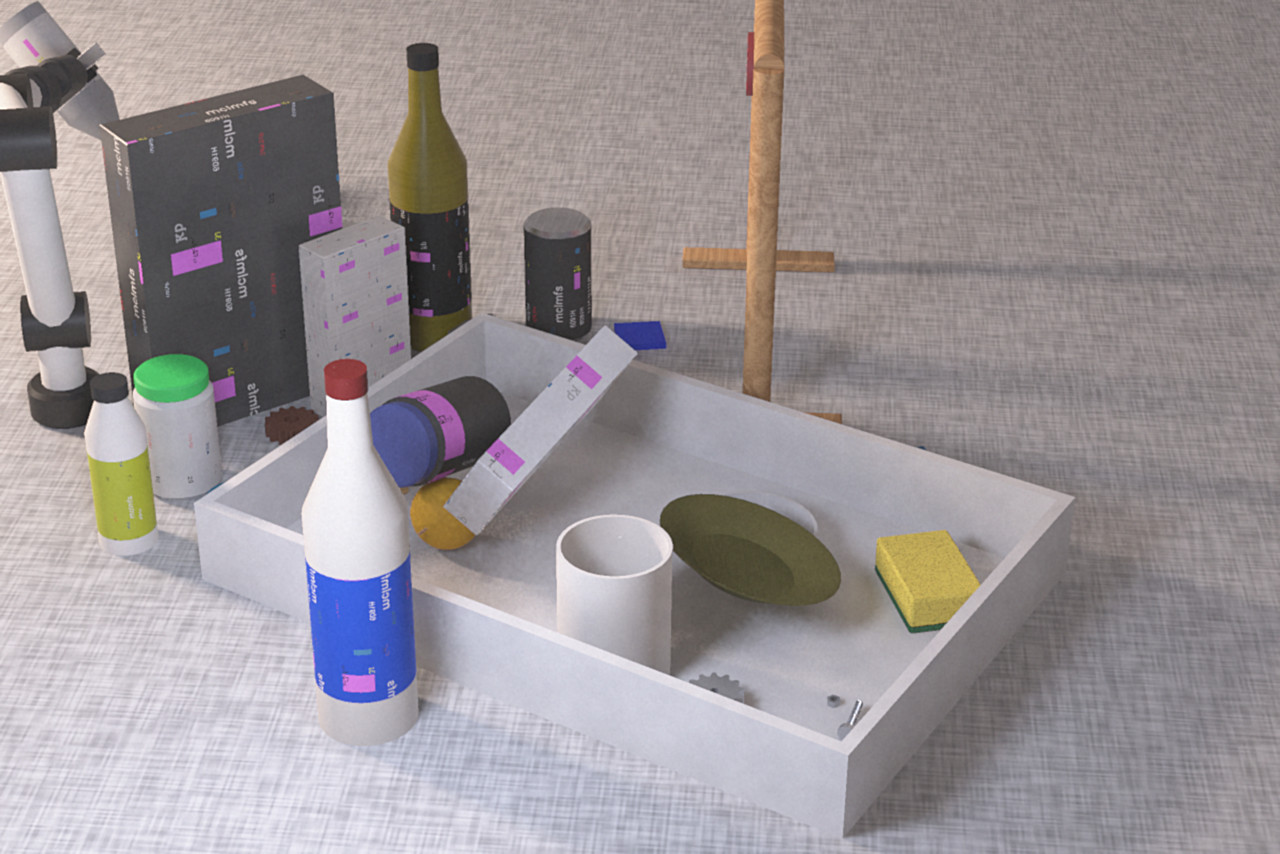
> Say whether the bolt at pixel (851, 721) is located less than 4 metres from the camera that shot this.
Yes
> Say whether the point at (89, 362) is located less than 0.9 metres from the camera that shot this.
No
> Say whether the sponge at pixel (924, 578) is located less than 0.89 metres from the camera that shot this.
No
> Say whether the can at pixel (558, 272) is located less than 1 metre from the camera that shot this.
No
